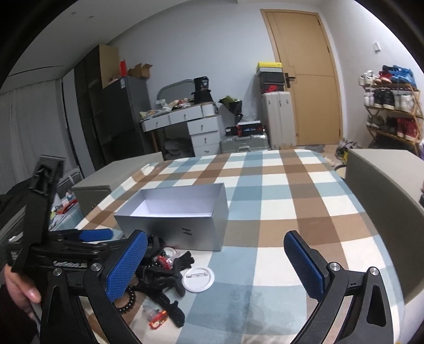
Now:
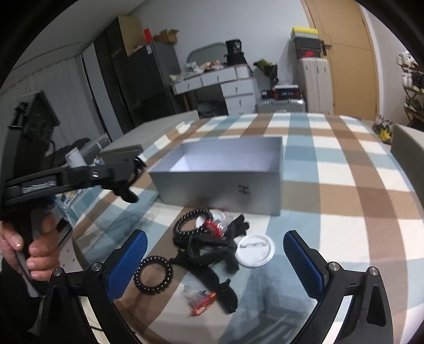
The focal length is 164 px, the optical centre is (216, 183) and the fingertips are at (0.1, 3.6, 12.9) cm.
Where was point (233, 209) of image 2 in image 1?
[182, 247]
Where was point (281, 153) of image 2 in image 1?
[220, 199]
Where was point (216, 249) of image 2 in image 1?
[167, 278]
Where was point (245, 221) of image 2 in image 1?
[191, 257]
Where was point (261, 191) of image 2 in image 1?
[202, 232]
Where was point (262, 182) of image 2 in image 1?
[201, 226]
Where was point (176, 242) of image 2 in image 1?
[137, 273]
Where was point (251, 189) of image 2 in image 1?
[192, 231]
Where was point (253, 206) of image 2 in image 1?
[198, 244]
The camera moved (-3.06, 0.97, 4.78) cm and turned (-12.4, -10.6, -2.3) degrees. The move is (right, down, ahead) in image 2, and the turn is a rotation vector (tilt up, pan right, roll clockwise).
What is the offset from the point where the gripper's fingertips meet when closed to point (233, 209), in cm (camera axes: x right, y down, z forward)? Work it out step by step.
Match in image 1: (182, 247)
Lens distortion: too large to triangulate
Estimated depth ≈ 20.7 cm
Right of the camera = (x − centre x) × depth / focal length = (233 − 216) × 20.7 / 164 = 2.1 cm
Down from the camera = (y − centre y) × depth / focal length = (209 − 183) × 20.7 / 164 = 3.3 cm
From the fingertips = (right, down, depth) − fingertips = (2.1, 3.3, 20.7) − (0.1, 3.6, 12.9) = (2.0, -0.3, 7.8) cm
Is that point where the fingertips would close? no
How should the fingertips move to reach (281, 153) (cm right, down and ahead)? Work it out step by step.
Match in image 1: (220, 199)
Lens distortion: too large to triangulate
Estimated depth ≈ 18.1 cm
Right of the camera ≈ 7.7 cm
Down from the camera ≈ -3.6 cm
From the fingertips = (right, down, depth) − fingertips = (7.7, -3.6, 18.1) − (0.1, 3.6, 12.9) = (7.6, -7.2, 5.2) cm
Is that point where the fingertips would close? no
